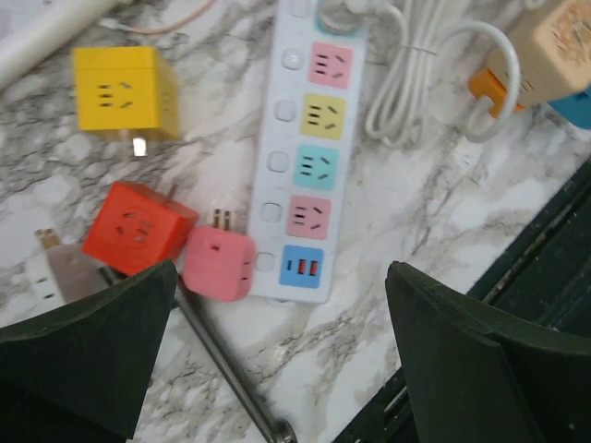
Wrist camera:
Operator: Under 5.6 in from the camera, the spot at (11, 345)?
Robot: Yes.
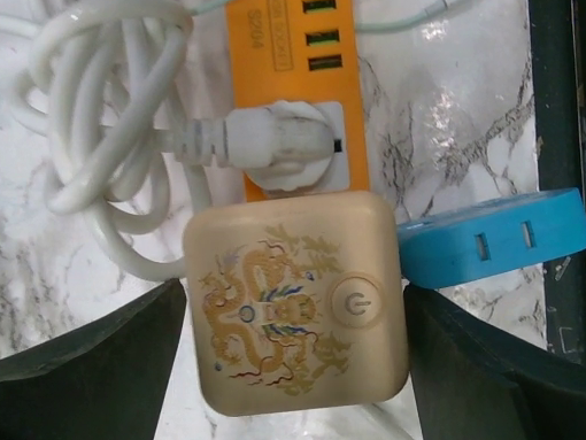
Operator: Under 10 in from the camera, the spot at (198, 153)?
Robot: Yes.
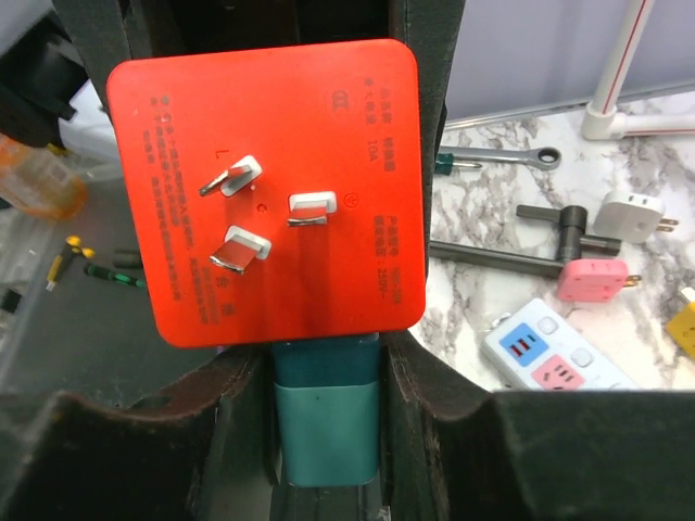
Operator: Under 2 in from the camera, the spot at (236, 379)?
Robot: No.
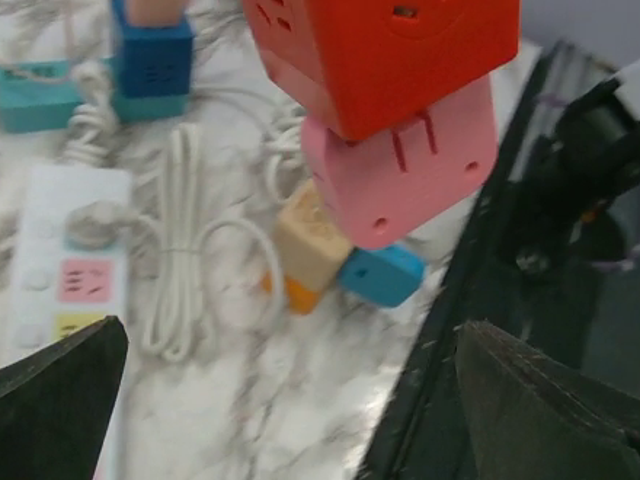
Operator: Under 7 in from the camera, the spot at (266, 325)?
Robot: No.
